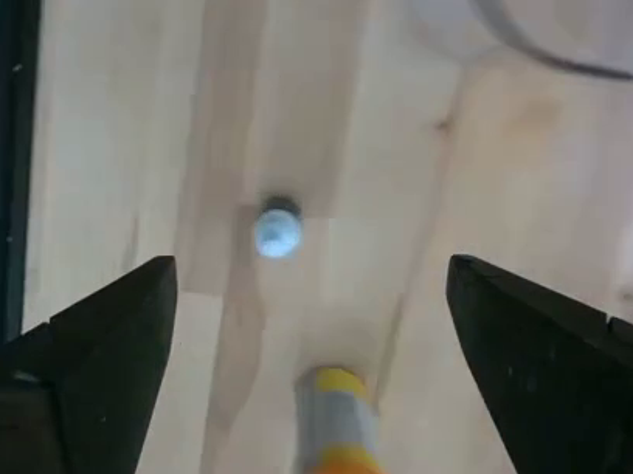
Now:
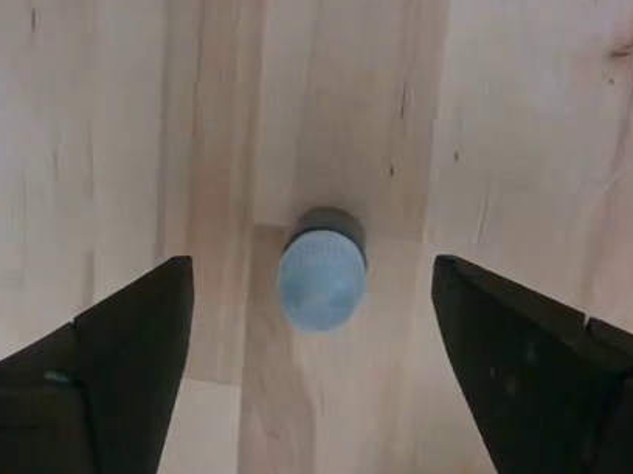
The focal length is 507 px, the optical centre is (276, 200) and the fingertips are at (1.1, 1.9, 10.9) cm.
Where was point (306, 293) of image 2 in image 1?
[267, 244]
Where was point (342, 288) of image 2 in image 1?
[287, 240]
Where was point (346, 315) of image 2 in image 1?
[289, 253]
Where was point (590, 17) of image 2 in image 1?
[427, 106]
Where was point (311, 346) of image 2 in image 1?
[266, 276]
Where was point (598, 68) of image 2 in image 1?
[429, 134]
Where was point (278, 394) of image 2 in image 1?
[246, 301]
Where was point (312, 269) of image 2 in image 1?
[271, 231]
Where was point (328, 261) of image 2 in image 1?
[280, 226]
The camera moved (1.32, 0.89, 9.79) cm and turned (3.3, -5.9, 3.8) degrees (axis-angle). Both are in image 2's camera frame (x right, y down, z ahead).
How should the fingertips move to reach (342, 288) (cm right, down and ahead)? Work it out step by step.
Same point in image 1: (287, 240)
Lens distortion: small
Corrected for the turn = (287, 240) rotated by (-3.3, 5.9, -3.8) degrees = (343, 267)
Disparity in y = 267 - 288 = -21 px
Pixels from centre = 267 - 200 = 67 px
Depth = (focal length * move down - pixels from centre * move ahead) / disparity = (507 * 0.89 - 67 * 9.79) / (-21) = (451.23 - 655.93) / (-21) = -204.7 / (-21) = 9.7 cm
Right of the camera = (x - centre x) * depth / focal length = (342 - 276) * 9.7 / 507 = 1.3 cm
Down from the camera = (y - centre y) * depth / focal length = (288 - 200) * 9.7 / 507 = 1.7 cm
Offset = (right, down, depth) - fingertips = (1.3, 1.7, 9.7) - (1.1, 1.9, 10.9) = (0.2, -0.2, -1.2) cm
If I closed now, would that point be between the fingertips? yes
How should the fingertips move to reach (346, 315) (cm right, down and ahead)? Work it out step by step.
Same point in image 1: (289, 253)
Lens distortion: small
Corrected for the turn = (289, 253) rotated by (-3.3, 5.9, -3.8) degrees = (346, 281)
Disparity in y = 281 - 315 = -34 px
Pixels from centre = 281 - 200 = 81 px
Depth = (focal length * move down - pixels from centre * move ahead) / disparity = (507 * 0.89 - 81 * 9.79) / (-34) = (451.23 - 792.99) / (-34) = -341.76 / (-34) = 10.1 cm
Right of the camera = (x - centre x) * depth / focal length = (346 - 276) * 10.1 / 507 = 1.4 cm
Down from the camera = (y - centre y) * depth / focal length = (315 - 200) * 10.1 / 507 = 2.3 cm
Offset = (right, down, depth) - fingertips = (1.4, 2.3, 10.1) - (1.1, 1.9, 10.9) = (0.3, 0.4, -0.8) cm
If I closed now, would that point be between the fingertips? yes
